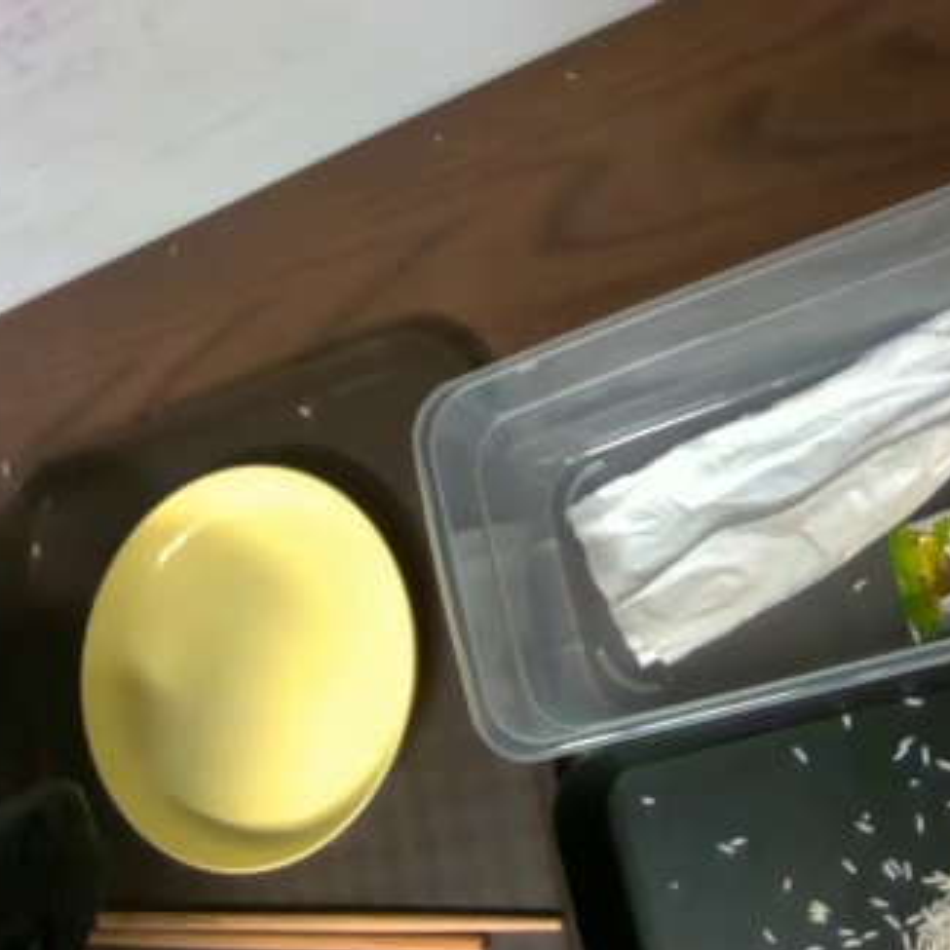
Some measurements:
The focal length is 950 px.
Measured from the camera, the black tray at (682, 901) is fifteen inches away.
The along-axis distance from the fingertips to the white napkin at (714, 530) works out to eleven inches.
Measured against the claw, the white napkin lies right.
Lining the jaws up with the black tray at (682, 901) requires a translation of two inches to the right and nine inches down.
